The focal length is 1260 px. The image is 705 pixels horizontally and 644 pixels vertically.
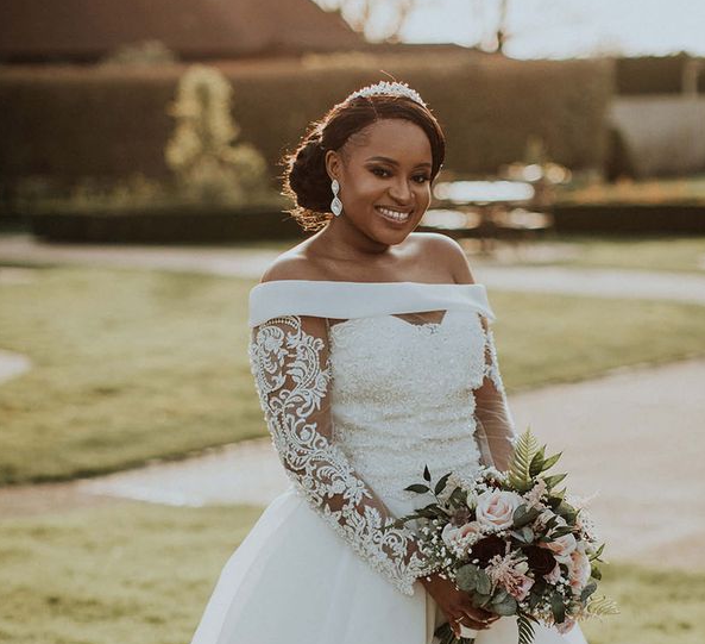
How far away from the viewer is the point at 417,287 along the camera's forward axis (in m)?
2.82

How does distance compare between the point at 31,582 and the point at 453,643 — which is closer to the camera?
the point at 453,643

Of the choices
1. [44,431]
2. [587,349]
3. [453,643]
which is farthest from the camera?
[587,349]

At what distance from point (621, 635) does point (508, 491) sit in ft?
8.50

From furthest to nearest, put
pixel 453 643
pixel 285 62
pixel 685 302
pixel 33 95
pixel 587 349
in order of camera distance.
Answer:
pixel 285 62 > pixel 33 95 > pixel 685 302 > pixel 587 349 > pixel 453 643

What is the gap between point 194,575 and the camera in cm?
557

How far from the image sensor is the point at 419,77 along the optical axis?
91.4 ft

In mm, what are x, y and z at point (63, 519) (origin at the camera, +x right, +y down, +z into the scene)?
(-1493, 1020, 6556)

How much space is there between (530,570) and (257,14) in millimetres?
35425

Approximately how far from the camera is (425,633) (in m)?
2.75

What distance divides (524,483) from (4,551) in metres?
4.07

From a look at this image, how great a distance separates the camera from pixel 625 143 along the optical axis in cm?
3422

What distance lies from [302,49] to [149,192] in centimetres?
1306

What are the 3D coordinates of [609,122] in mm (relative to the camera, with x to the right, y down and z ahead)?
(6136, -4774, 29843)

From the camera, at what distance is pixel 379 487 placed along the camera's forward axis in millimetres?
2765

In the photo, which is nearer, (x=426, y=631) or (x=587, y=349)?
(x=426, y=631)

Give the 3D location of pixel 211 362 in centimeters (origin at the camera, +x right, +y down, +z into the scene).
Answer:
(-121, 35, 1084)

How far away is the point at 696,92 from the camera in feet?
147

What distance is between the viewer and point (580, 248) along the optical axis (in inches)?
836

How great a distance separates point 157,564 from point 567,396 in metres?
4.66

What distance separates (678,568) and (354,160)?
3.60 metres

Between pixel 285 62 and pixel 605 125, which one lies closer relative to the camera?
pixel 605 125

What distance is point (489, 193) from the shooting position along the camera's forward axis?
2002 cm
